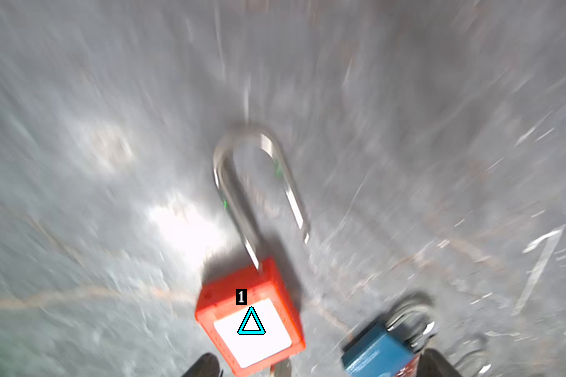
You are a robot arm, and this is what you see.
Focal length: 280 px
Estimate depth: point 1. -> about 0.132m
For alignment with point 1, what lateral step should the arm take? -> left: 0.031m
